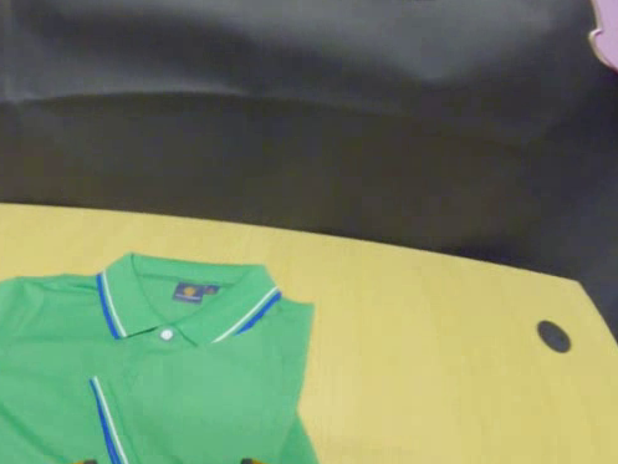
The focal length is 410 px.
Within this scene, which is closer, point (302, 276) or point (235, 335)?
point (235, 335)

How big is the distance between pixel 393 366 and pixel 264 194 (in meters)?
0.28

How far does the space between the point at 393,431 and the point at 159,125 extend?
0.43m

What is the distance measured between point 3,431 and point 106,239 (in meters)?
0.30

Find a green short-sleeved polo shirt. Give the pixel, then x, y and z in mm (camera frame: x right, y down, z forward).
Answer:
[64,423], at (-162, 151, 207)

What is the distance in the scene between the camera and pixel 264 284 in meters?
0.40

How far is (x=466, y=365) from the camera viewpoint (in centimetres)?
34.3

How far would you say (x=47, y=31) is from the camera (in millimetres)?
351

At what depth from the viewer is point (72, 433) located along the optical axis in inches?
7.94

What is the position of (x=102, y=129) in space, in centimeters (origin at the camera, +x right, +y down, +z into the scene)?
(-24.0, -15.3, 43.3)

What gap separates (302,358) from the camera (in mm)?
313

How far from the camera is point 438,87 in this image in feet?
1.34

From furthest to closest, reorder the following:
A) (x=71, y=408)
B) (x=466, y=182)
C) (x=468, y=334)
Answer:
(x=466, y=182) → (x=468, y=334) → (x=71, y=408)

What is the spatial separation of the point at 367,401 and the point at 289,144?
31.5cm

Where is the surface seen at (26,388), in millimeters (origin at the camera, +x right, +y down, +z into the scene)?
(-208, 134, 223)

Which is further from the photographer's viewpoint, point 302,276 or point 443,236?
point 443,236

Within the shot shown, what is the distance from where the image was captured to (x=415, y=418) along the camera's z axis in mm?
276

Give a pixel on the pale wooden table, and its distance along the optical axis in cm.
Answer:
[460,423], 27.7 cm

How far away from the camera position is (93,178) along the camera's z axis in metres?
0.47
